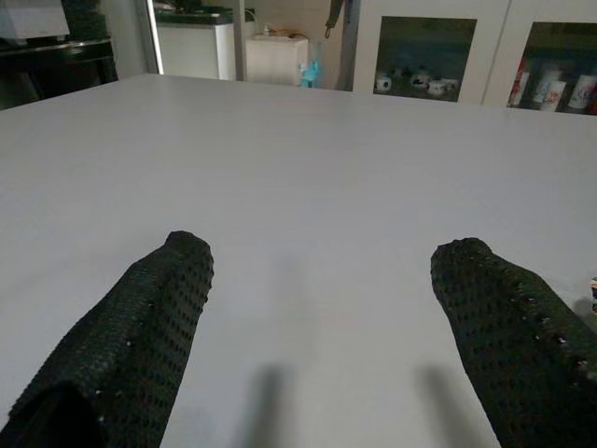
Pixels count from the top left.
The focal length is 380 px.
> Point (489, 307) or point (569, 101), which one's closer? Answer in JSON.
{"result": "point (489, 307)"}
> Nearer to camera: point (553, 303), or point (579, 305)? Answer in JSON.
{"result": "point (553, 303)"}
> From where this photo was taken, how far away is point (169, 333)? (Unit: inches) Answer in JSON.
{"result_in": 2.9}
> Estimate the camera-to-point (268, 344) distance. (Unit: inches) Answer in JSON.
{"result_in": 6.4}
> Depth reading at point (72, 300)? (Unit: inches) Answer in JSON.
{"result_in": 7.3}
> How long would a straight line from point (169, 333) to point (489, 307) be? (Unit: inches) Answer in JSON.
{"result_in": 2.6}
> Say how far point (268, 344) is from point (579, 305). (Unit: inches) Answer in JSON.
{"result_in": 6.1}
